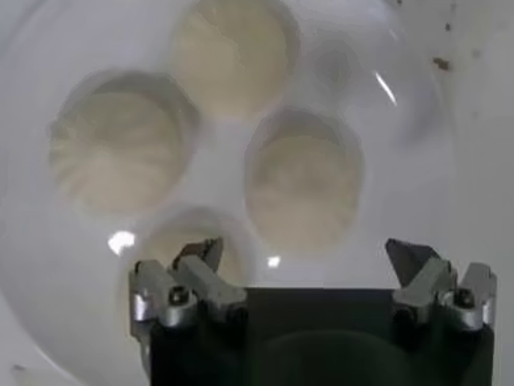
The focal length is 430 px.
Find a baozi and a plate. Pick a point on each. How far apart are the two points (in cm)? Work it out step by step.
Baozi: at (234, 29), depth: about 29.7 cm
Plate: at (32, 59), depth: about 26.6 cm
Offset in the image plane: about 12.5 cm
Depth offset = 29.7 - 26.6 = 3.1 cm
Straight-line distance = sqrt(offset in the image plane^2 + depth offset^2) = sqrt(12.5^2 + 3.1^2) = 12.9 cm
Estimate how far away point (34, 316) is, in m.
0.275
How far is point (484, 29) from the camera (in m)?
0.338
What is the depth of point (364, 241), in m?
0.318
